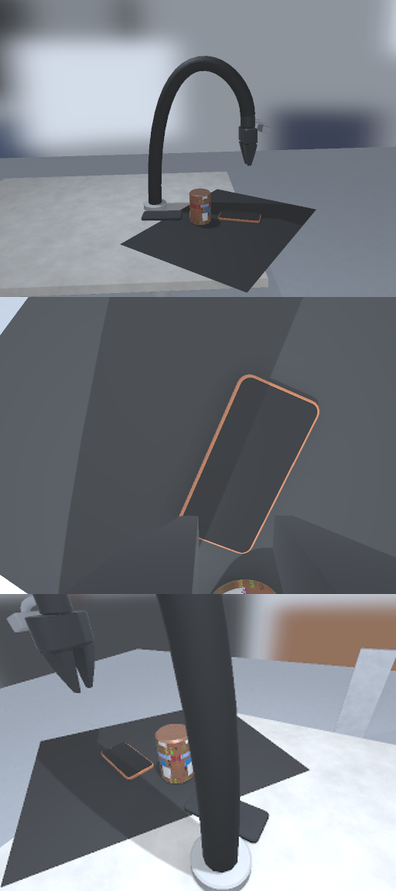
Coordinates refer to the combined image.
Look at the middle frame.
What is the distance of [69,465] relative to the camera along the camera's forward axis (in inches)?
12.23

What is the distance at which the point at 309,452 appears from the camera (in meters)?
0.309

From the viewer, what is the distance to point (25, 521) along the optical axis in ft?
1.059

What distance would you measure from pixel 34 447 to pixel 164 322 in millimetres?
149

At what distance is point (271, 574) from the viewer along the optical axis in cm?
33.7

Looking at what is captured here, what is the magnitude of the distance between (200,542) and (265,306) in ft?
0.672

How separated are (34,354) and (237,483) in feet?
0.629

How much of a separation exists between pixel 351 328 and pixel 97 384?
0.672ft

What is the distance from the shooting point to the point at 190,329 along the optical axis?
0.285m

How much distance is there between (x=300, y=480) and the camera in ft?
1.032

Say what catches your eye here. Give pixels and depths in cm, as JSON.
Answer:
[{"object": "phone", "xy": [249, 462], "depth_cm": 30.2}]

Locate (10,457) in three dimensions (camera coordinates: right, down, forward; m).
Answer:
(-0.157, 0.010, 0.309)

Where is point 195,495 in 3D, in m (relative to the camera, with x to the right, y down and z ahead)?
(-0.003, 0.043, 0.309)

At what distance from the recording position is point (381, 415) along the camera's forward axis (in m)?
0.301

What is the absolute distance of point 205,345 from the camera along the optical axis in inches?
11.33
